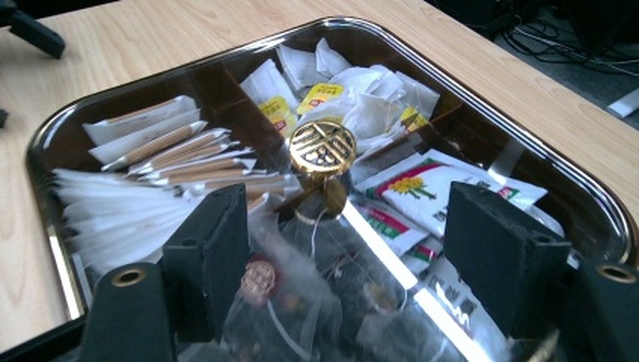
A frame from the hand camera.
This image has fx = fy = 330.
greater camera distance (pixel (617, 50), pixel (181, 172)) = Pixel (617, 50).
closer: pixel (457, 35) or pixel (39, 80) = Pixel (39, 80).
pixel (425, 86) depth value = 246 mm.
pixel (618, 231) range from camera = 169 mm.
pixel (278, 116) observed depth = 235 mm.
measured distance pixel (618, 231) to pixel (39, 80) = 446 mm.
